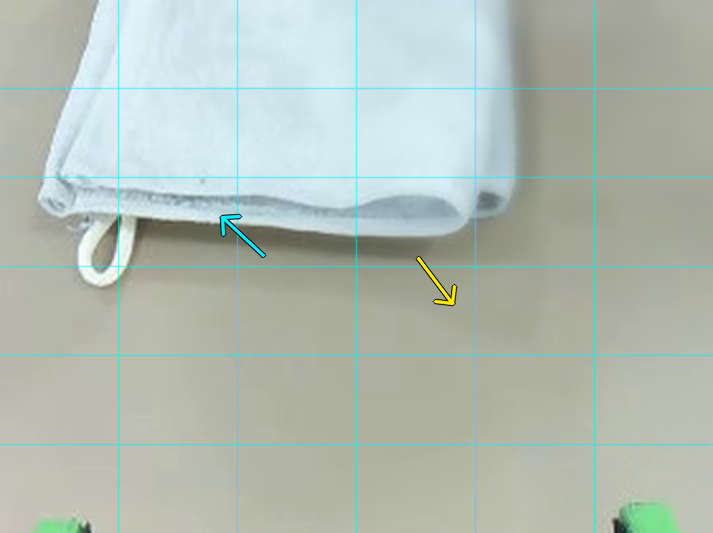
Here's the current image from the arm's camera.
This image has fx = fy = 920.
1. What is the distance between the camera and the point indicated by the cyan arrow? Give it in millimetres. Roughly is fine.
349
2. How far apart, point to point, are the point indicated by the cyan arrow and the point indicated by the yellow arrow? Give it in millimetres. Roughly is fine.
93
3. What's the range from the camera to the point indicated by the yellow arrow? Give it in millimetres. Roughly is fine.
340
